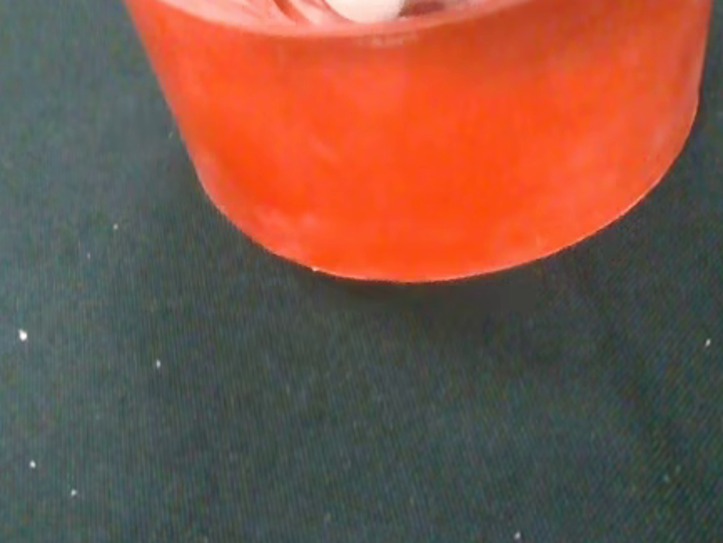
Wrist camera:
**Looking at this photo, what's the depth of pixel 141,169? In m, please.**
0.190

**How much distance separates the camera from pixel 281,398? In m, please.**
0.153

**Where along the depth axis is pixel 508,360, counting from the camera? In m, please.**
0.151

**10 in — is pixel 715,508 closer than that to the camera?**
Yes

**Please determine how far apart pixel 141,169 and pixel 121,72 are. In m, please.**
0.030

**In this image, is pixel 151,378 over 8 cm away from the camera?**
Yes

